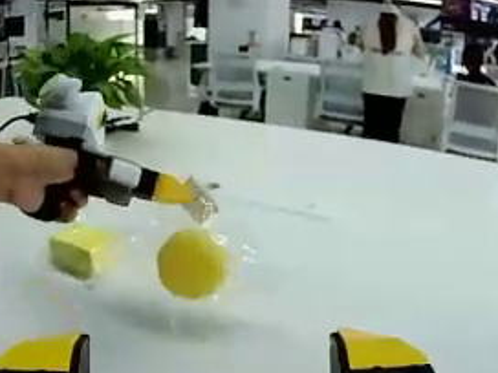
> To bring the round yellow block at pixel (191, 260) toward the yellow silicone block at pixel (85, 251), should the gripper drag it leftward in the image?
Yes.
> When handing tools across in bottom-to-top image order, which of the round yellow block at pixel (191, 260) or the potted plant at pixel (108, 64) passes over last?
The potted plant.
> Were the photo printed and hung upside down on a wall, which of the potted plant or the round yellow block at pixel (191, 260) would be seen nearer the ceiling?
The round yellow block.
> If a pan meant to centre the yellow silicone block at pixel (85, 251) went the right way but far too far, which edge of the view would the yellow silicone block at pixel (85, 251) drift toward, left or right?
Right.
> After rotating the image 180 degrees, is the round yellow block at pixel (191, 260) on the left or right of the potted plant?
Left.
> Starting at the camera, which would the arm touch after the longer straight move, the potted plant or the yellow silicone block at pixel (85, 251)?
The potted plant.
